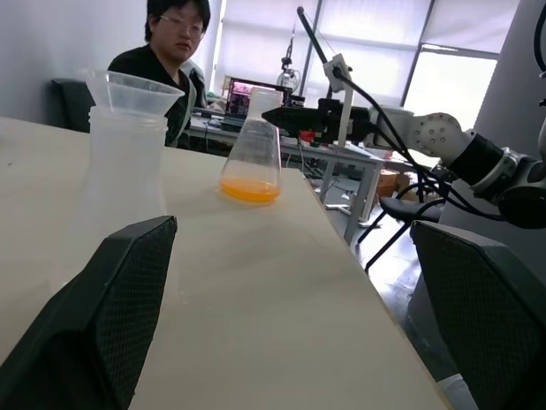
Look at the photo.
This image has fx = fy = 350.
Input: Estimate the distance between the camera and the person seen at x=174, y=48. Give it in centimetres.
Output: 98.0
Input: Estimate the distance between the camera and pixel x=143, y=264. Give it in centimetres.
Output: 7.6
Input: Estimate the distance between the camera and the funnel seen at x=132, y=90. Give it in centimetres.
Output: 17.3
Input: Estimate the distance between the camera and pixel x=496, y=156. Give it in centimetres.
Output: 41.6
